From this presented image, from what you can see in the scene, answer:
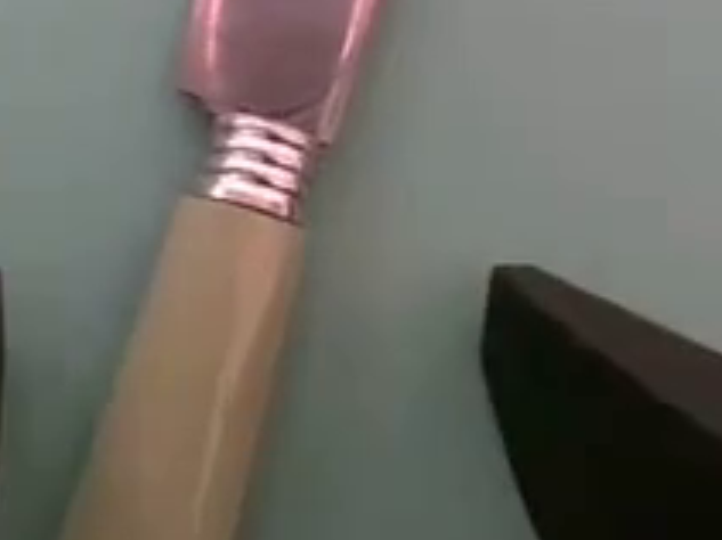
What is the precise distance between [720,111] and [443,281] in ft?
0.108

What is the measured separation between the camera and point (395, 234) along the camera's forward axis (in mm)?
114

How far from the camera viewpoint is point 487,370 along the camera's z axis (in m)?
0.114

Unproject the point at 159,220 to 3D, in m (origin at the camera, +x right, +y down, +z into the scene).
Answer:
(-0.021, -0.005, 0.112)

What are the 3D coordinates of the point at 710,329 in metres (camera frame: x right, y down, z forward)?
(0.032, 0.005, 0.115)

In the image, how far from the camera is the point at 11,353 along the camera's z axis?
10.9 cm

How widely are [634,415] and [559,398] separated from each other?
11 millimetres

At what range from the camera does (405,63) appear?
4.58 inches

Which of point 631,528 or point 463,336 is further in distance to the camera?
point 463,336

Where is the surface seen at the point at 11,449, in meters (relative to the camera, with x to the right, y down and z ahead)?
(-0.034, 0.018, 0.108)

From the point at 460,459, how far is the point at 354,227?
0.079ft

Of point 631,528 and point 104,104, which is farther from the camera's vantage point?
point 104,104

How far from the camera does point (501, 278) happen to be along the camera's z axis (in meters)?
0.111

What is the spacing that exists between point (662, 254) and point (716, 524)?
40mm

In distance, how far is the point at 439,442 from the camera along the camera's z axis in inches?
4.39

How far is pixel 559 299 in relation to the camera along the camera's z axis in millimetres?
104

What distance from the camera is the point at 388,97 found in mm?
116

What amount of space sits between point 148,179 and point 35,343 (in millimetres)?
20

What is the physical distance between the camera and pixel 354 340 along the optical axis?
112mm

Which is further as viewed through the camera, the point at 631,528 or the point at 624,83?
the point at 624,83
